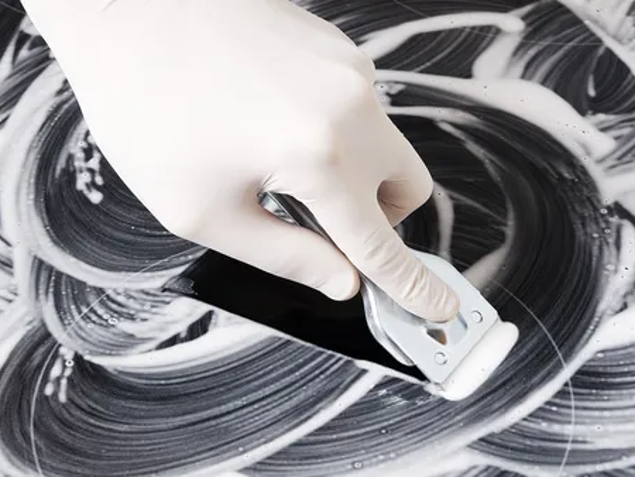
Is the scraper tool more distant from the camera than 30 centimeters? yes
In three-dimensional space, how far apart are the scraper tool at (421, 337) and the point at (353, 404) (centimeters)? Number only. 3.8
how far between the point at (147, 75) and the point at (370, 343)
I need it in centimeters. Number only. 15.3
Need depth of the point at (370, 343) from the camera. I need it in centimeters. Number only. 59.0
Of the point at (167, 318) and the point at (147, 75), which one is farther from the camera? point at (167, 318)
How far from the camera would you say the point at (353, 404) is (centimeters)? Number only. 57.9
